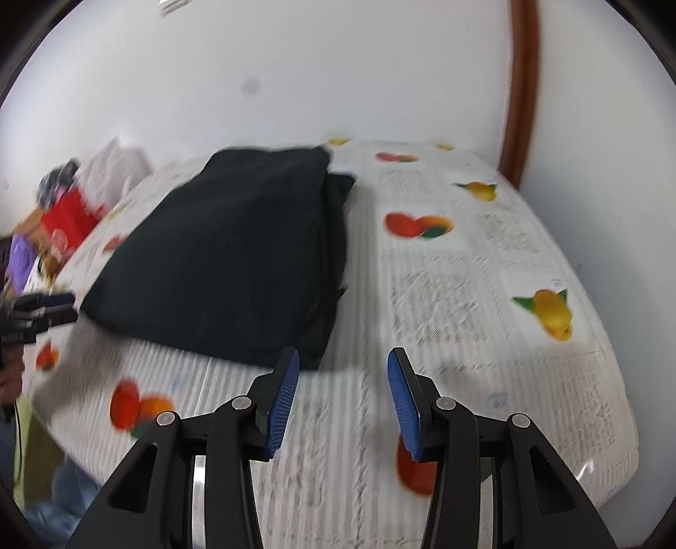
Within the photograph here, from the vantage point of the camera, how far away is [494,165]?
1.770 ft

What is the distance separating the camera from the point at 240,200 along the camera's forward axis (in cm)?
22.6

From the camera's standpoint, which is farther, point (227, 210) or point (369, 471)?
point (227, 210)

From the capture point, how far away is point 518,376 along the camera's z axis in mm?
162

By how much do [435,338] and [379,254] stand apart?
10.6 cm

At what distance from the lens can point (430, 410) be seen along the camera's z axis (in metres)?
0.073

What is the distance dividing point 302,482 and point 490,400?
0.458 feet

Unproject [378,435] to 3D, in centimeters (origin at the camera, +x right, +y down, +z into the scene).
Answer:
(2.2, 9.4, 14.7)

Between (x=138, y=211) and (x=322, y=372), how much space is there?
506 millimetres

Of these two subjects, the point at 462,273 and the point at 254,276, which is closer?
the point at 254,276

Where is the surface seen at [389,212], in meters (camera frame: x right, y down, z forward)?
(0.058, -0.095, 0.313)

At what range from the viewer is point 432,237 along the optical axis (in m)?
0.276

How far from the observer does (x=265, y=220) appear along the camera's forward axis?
0.697 feet

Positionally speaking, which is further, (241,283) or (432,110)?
(432,110)

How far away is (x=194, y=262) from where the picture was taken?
19.6 cm

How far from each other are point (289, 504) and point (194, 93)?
778 millimetres

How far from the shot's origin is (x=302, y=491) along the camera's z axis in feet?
0.404

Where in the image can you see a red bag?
(68, 220)
